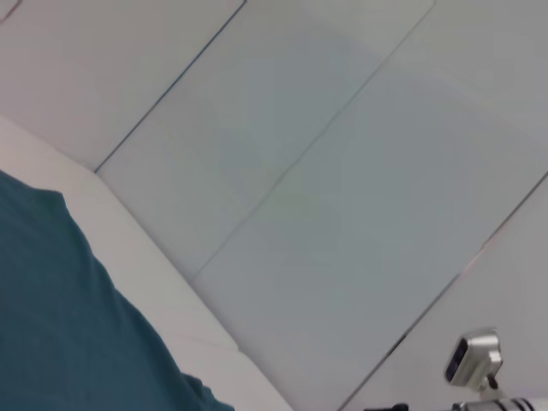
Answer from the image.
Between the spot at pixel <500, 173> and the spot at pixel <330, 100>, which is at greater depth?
The spot at pixel <330, 100>.

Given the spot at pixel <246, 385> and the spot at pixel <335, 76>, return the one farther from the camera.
The spot at pixel <335, 76>.

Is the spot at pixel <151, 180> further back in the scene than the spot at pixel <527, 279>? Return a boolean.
True

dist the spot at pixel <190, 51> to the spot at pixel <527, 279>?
Approximately 32.9 in.

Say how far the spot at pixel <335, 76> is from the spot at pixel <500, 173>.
Approximately 14.8 in.

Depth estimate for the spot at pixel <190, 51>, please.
Approximately 46.9 in.

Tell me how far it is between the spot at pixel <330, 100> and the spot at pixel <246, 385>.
Approximately 22.6 in.

